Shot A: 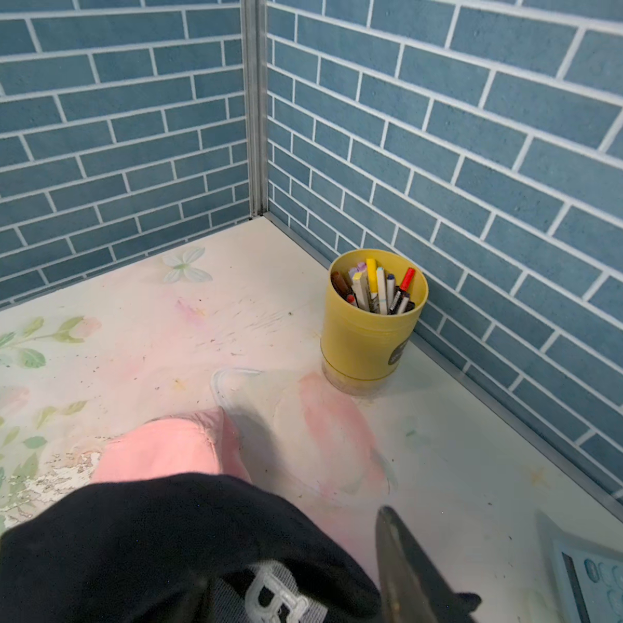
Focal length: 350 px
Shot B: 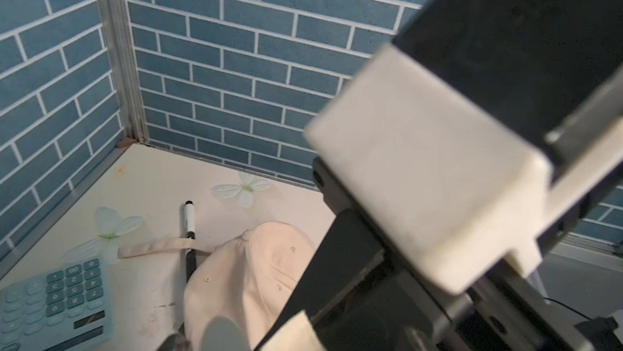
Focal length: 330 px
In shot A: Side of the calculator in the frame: right.
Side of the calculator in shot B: left.
